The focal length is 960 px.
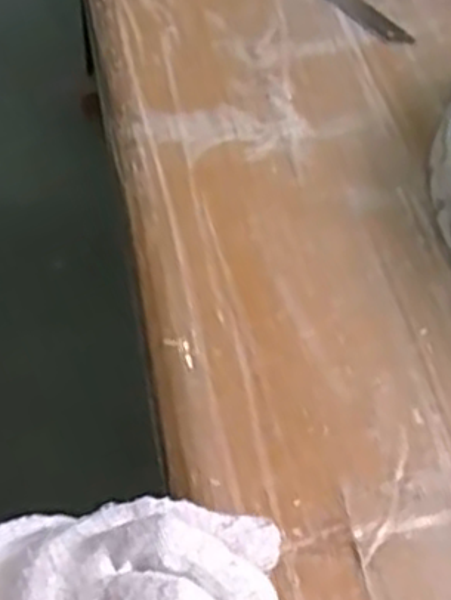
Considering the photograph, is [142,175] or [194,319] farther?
[142,175]

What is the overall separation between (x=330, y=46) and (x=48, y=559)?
389 mm

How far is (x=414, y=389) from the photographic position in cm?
42.7

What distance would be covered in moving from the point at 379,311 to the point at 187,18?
0.262 metres

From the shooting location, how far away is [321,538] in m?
0.379

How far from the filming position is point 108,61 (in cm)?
58.2

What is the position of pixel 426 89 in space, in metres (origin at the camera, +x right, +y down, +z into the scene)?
(0.119, -0.124, 0.569)

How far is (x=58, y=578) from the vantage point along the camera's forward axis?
0.314m

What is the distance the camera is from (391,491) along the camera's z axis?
394mm

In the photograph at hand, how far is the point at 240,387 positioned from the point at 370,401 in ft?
0.187

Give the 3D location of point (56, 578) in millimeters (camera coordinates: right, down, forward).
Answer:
(-55, 91, 314)

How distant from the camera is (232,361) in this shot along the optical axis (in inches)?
17.12

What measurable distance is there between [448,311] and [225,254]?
111 millimetres

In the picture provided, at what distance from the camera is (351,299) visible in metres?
0.460

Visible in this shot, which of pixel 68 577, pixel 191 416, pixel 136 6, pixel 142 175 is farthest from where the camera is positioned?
pixel 136 6

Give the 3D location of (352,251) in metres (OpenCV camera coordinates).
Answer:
(0.063, -0.024, 0.479)

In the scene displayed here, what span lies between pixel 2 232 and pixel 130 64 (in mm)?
1179

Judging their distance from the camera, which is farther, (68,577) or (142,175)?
(142,175)

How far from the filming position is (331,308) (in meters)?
0.455

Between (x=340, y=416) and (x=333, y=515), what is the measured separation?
0.048 m

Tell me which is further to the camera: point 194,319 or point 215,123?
point 215,123

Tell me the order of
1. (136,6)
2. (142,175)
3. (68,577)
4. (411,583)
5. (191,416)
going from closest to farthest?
(68,577) → (411,583) → (191,416) → (142,175) → (136,6)

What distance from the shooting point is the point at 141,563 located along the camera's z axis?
315 millimetres
